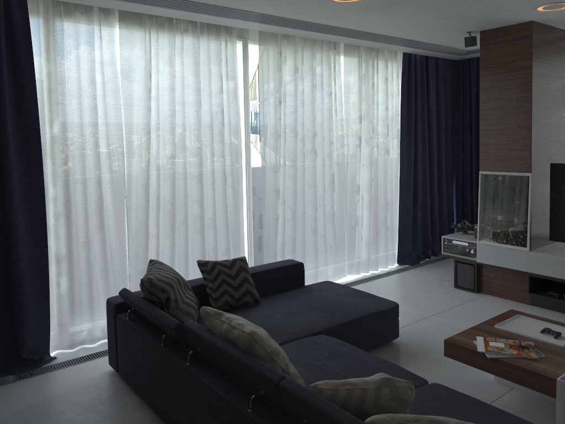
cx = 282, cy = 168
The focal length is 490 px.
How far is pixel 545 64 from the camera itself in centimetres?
447

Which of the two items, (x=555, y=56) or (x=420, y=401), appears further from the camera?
(x=555, y=56)

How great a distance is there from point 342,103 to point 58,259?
3124mm

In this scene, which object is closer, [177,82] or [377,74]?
[177,82]

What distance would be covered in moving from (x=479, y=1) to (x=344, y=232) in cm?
269

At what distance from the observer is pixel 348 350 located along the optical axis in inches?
113

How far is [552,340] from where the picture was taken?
2.84m

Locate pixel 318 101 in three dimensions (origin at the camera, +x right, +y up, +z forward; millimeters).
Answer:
(369, 696, 5056)

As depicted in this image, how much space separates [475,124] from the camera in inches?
247

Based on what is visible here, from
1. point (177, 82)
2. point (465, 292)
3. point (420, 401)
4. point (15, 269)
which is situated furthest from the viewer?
point (465, 292)

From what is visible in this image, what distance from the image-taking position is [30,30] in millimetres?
3354

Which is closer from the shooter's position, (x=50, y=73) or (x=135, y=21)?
(x=50, y=73)

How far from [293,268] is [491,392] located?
1.73 metres

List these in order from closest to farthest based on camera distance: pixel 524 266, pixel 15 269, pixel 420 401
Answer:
1. pixel 420 401
2. pixel 15 269
3. pixel 524 266

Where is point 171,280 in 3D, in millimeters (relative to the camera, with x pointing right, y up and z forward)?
(-692, -698, 3048)

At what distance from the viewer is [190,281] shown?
3.63 meters

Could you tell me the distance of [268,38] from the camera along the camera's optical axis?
462 centimetres

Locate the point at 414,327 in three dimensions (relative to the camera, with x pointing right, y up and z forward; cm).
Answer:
(108, -129, 398)

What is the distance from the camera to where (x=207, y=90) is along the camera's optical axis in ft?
14.1

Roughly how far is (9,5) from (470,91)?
17.3 feet

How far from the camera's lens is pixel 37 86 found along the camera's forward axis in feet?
11.4

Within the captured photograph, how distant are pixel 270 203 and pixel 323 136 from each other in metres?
0.93

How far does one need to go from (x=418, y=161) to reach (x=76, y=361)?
431 centimetres
